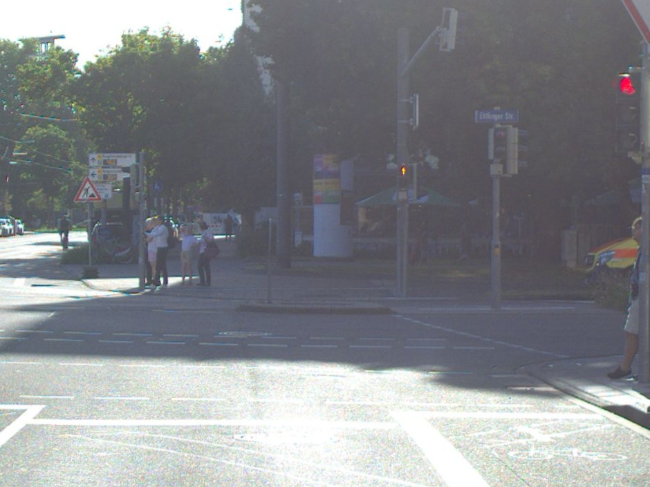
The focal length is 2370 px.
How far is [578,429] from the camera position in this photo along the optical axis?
62.4 ft

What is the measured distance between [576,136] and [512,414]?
3859cm

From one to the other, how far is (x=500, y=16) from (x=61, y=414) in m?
40.2

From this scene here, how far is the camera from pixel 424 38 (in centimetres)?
5625

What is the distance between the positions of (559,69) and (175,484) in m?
45.1

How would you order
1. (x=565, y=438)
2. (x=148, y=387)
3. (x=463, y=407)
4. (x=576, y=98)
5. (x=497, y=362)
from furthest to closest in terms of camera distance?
(x=576, y=98) → (x=497, y=362) → (x=148, y=387) → (x=463, y=407) → (x=565, y=438)

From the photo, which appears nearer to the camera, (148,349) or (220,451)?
(220,451)

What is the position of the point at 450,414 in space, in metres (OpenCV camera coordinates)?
(1.08, 1.46, 20.41)

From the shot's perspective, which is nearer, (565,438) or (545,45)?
(565,438)

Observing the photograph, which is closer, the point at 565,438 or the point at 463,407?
the point at 565,438

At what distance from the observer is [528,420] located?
19780 mm

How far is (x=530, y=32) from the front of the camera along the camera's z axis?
5907 cm

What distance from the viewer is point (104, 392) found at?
22200mm

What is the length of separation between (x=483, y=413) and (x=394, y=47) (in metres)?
41.1

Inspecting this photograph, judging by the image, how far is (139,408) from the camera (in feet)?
67.1

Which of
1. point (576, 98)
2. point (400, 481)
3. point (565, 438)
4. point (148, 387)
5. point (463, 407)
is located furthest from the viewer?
point (576, 98)

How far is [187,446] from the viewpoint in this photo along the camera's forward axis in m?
16.7

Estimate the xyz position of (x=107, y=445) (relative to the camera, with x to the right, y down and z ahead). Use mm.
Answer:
(-1524, 1411, 16540)

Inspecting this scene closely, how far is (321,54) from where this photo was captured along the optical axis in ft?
210

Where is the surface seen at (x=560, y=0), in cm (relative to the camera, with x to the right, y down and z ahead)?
(583, -598, 5891)

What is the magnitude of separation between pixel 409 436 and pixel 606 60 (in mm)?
41833

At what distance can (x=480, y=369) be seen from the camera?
27540mm

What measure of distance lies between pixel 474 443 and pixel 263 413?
9.30 ft
